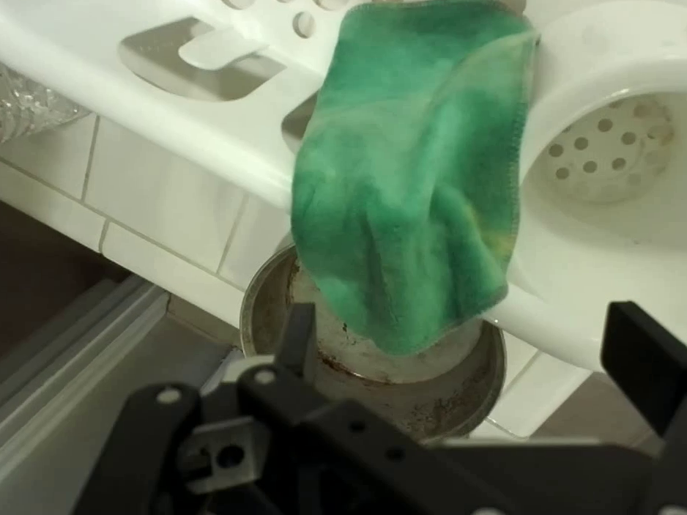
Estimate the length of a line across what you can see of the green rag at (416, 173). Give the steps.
Physical size ≈ 7.9 cm
Edge pixels: (297, 161), (516, 184)
Size in pixels = √((516 - 297)² + (184 - 161)²) = 220 px
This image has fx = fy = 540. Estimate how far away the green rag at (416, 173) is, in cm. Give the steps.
Distance = focal length × physical size / size in pixels = 540 × 7.9 / 220 = 19.4 cm
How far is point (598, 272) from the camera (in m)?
0.244
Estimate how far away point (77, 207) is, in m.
0.389
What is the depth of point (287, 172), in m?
0.213
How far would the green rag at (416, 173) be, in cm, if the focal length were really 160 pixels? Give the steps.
Distance = focal length × physical size / size in pixels = 160 × 7.9 / 220 = 5.7 cm
